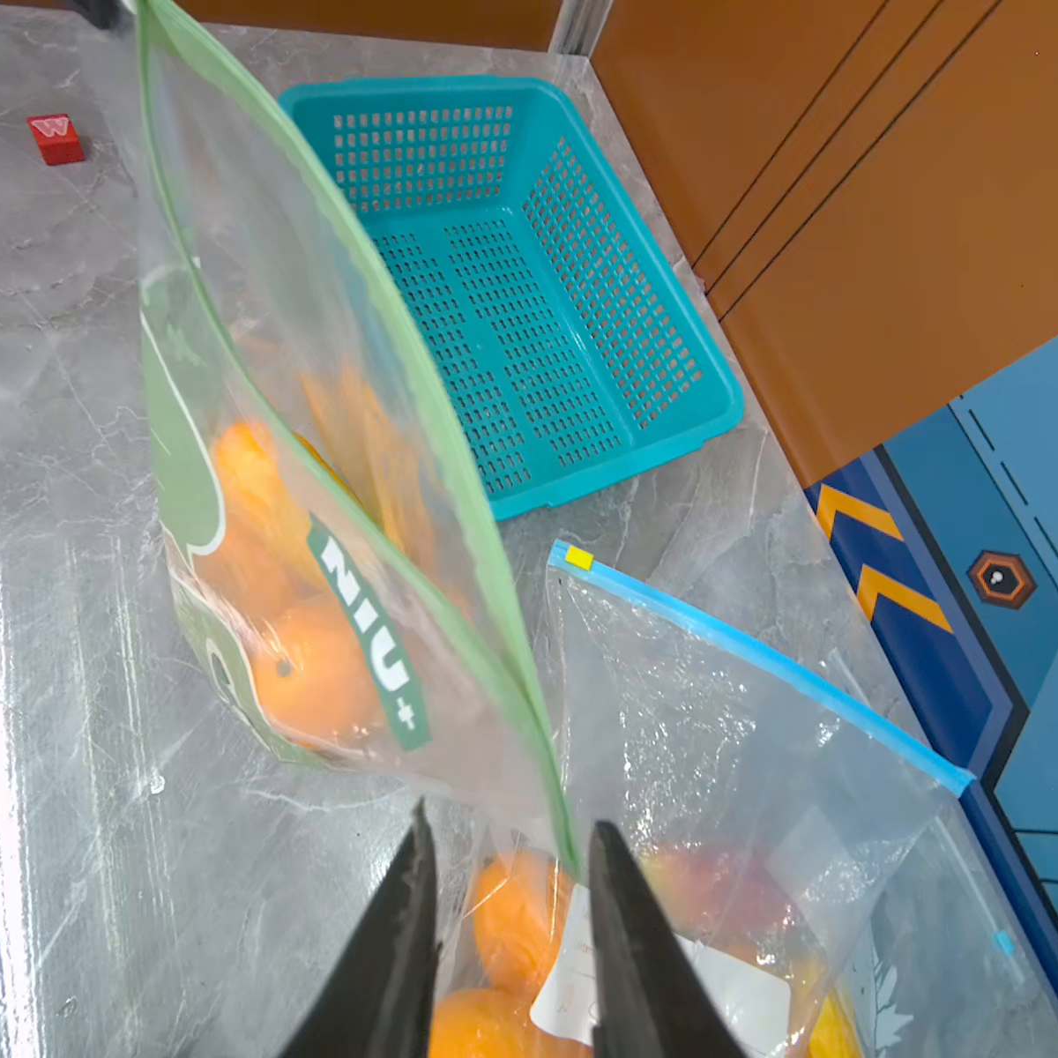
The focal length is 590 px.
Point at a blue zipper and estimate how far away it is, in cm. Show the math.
Location: (569, 560)
Edge pixels: (554, 545), (971, 782)
Span in pixels = sqrt((971 - 554)**2 + (782 - 545)**2) = 480 px
True span ~ 26.8 cm
Depth = focal length * true span / span in pixels = 590 * 26.8 / 480 = 32.9 cm
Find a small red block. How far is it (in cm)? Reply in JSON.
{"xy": [52, 130], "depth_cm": 47.0}
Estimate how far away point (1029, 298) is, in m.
0.42
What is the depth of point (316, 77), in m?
0.60
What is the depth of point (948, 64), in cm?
43.4
